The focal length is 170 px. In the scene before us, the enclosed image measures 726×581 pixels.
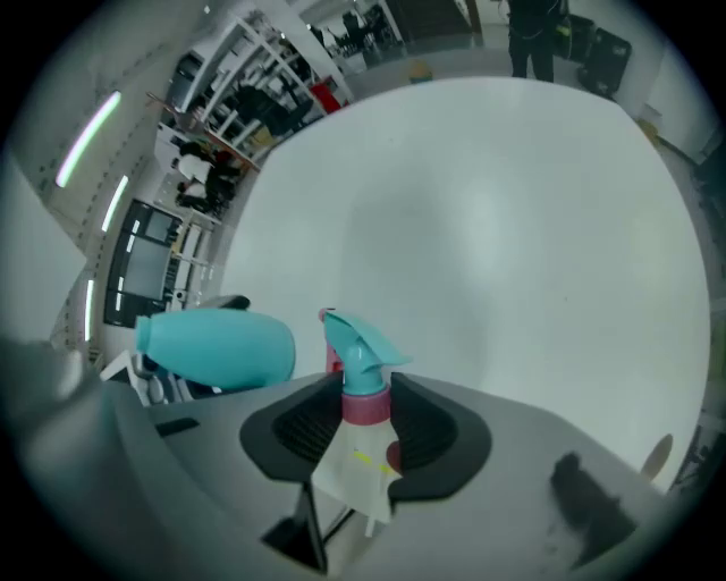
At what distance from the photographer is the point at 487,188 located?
13.8 centimetres

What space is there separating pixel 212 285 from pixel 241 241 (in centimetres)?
355.0

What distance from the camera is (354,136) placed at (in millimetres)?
235

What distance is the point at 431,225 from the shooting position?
0.159 meters

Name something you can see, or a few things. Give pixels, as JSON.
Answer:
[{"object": "bottle", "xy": [216, 346]}]

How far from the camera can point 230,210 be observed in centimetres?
295.4

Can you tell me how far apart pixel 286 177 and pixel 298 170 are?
0.124 feet

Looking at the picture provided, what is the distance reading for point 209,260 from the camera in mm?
3085

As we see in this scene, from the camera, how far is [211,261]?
2.949 meters

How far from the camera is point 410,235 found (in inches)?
6.60

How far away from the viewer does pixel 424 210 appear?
0.539 feet

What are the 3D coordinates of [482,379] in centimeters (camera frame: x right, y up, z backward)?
(9.6, -7.4, -11.8)

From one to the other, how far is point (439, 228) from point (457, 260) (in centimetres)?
3.7

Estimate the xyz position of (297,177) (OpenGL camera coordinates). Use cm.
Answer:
(-13.4, 21.6, -28.0)
